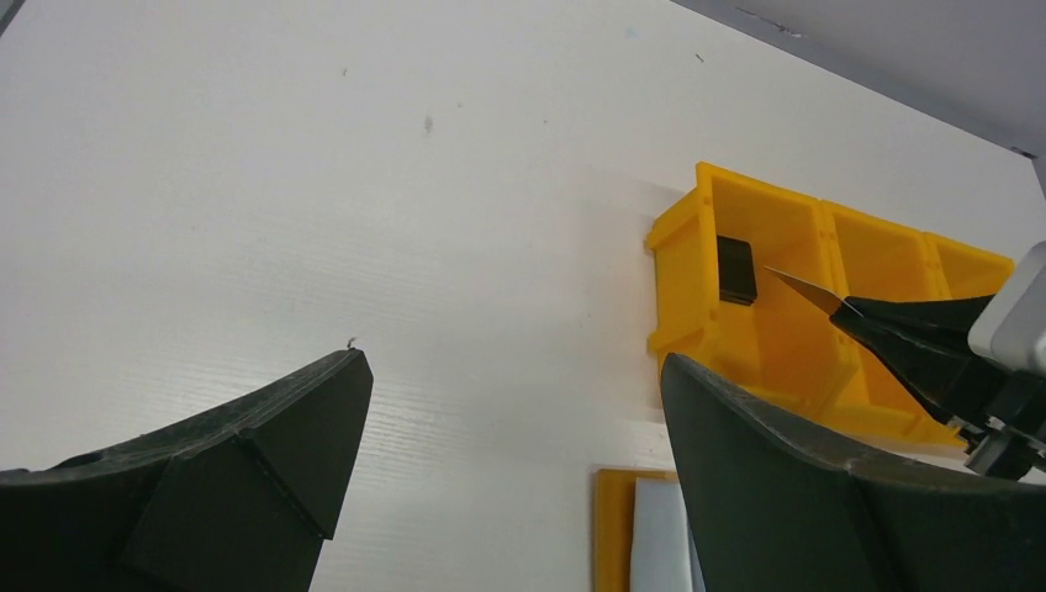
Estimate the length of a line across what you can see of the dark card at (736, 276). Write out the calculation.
Real span ~ 5.6 cm
Edges: (735, 240), (738, 304)
Apparent span = sqrt((738 - 735)**2 + (304 - 240)**2) = 64 px
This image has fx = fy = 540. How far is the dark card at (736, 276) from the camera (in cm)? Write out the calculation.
Distance = focal length * real span / apparent span = 540 * 5.6 / 64 = 47.2 cm
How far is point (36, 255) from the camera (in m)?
0.294
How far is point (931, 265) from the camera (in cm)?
45.0
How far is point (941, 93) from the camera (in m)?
0.713
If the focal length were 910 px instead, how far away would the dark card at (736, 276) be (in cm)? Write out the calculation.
Distance = focal length * real span / apparent span = 910 * 5.6 / 64 = 79.6 cm
